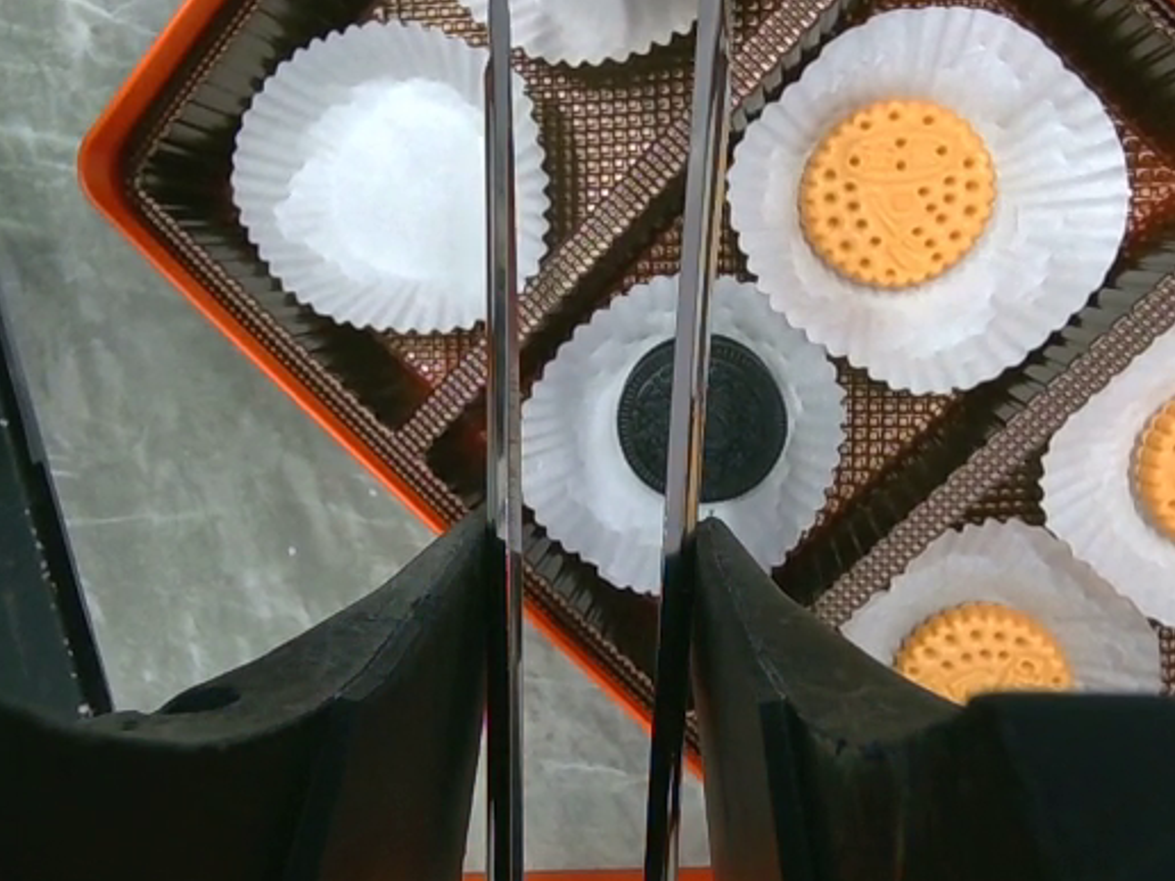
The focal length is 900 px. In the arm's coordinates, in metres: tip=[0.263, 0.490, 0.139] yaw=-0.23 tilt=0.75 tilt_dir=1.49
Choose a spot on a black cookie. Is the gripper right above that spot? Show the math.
Black cookie: at (745, 404)
Going straight down, the gripper lands at: (659, 441)
Error right in the picture ≈ 0.023 m
Error up in the picture ≈ 0.011 m
Picture right, in the arm's axes = (cos(yaw), sin(yaw)) = (cos(-0.23), sin(-0.23)) = (0.974, -0.228)
Picture up, in the arm's axes = (-sin(yaw), cos(yaw)) = (0.228, 0.974)
Move = error right × picture right + error up × picture up = 0.023 × (0.974, -0.228) + 0.011 × (0.228, 0.974) = (0.025, 0.005) m
New position = tip + move = (0.263, 0.490) + (0.025, 0.005) = (0.288, 0.495) m
Length of the move = √(0.025² + 0.005²) = 0.025 m
Lined up (within 0.02 m)? 0.025 ≥ 0.02, so no
